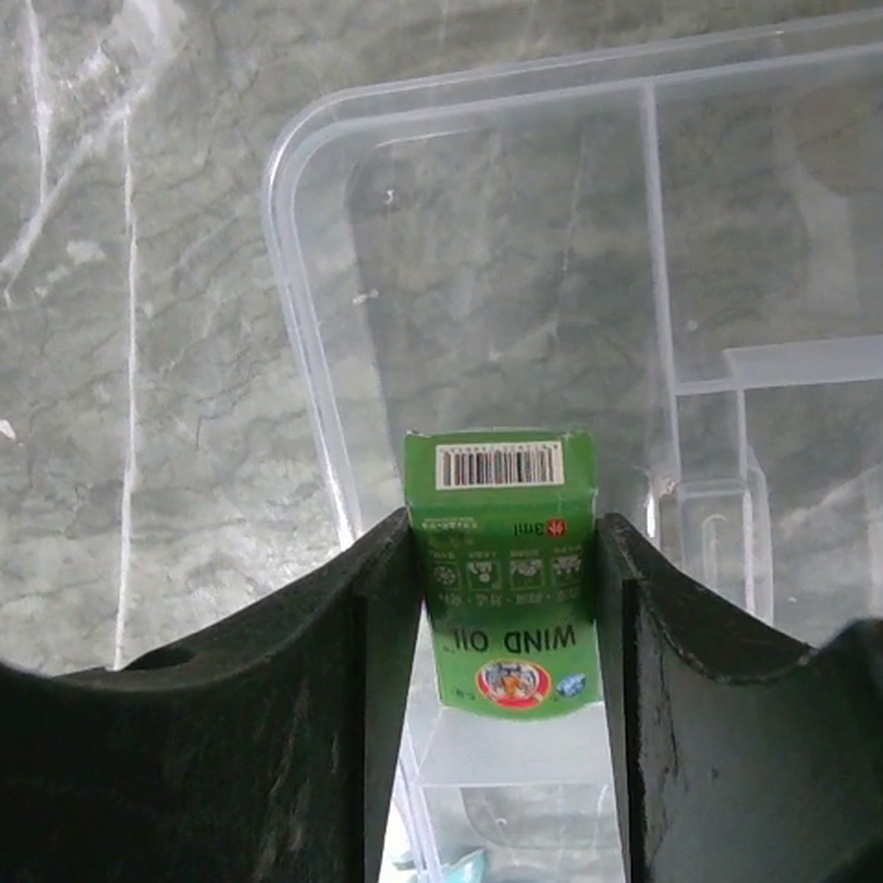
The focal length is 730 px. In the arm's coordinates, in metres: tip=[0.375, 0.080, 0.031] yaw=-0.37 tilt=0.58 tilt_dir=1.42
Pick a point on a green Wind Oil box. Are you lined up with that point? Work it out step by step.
Green Wind Oil box: at (499, 501)
Spot straight below the gripper: (521, 517)
Offset right in the picture ≈ -0.001 m
Offset up in the picture ≈ 0.011 m
Picture right, in the arm's axes = (cos(yaw), sin(yaw)) = (cos(-0.37), sin(-0.37)) = (0.932, -0.362)
Picture up, in the arm's axes = (-sin(yaw), cos(yaw)) = (0.362, 0.932)
Move = offset right × picture right + offset up × picture up = -0.001 × (0.932, -0.362) + 0.011 × (0.362, 0.932) = (0.003, 0.011) m
Goal = tip + move = (0.375, 0.080) + (0.003, 0.011) = (0.378, 0.091) m
Length of the move = √(0.003² + 0.011²) = 0.011 m
Lined up (within 0.02 m)? 0.011 < 0.02, so yes
